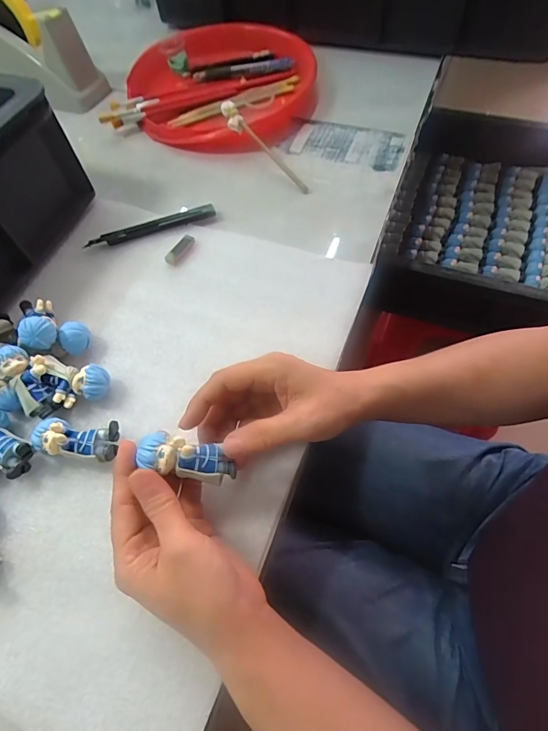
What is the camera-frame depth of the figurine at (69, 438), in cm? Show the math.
Edges: (30, 437), (118, 441)
Actual span across the line of sight: about 6.7 cm
Apparent span = sqrt((118 - 30)^2 + (441 - 437)^2) = 88 px
Focal length: about 410 px
Depth = focal length * actual span / apparent span = 410 * 6.7 / 88 = 31.2 cm
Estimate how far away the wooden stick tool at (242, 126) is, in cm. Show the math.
Edges: (223, 102), (304, 194)
Actual span across the line of sight: about 13.9 cm
Apparent span = sqrt((304 - 223)^2 + (194 - 102)^2) = 123 px
Depth = focal length * actual span / apparent span = 410 * 13.9 / 123 = 46.3 cm
